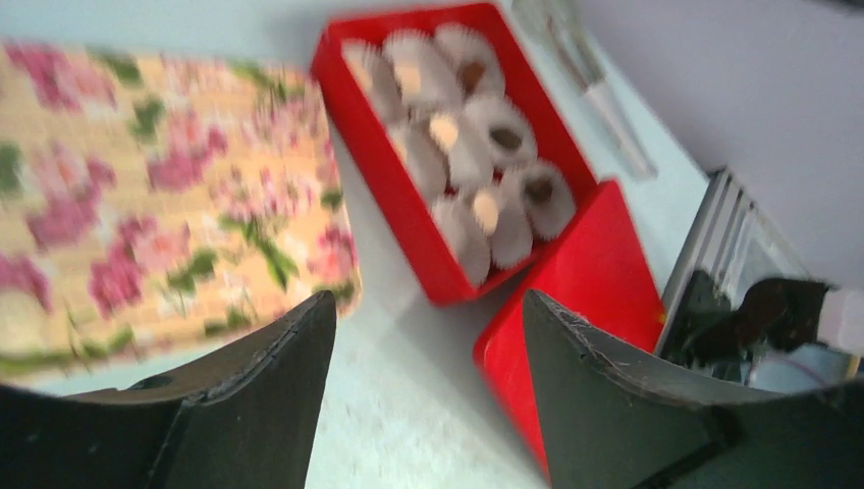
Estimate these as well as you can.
**Would you need to slide right to line up with the red lid at 592,272? Answer yes or no.**
Yes

**remaining TCP advance to the red lid at 592,272?**
15.3 cm in the pointing direction.

**Along the viewing direction, how far away is the floral tray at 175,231?**
30.2 cm from the camera.

**how far left-right is the red box at 439,272 relative to the hand**
Should be 0.6 cm right.

**By how much should the gripper move forward to bring its tips level with the red box at 439,272?**
It's 12.4 cm.

**Determine the left-right offset of the floral tray from the fingertips.**
About 17.7 cm left.

